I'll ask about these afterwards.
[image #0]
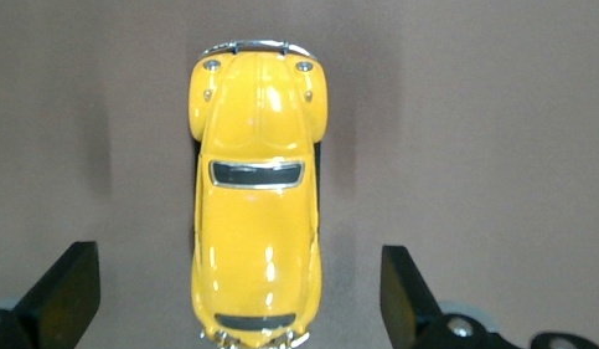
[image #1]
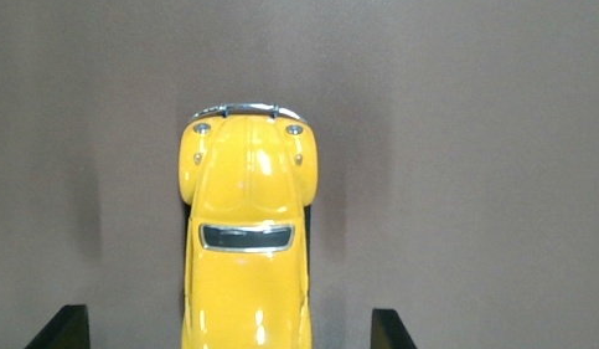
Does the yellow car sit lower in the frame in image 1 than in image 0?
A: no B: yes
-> B: yes
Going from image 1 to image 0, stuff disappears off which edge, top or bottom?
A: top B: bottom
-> A: top
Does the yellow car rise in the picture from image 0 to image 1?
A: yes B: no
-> B: no
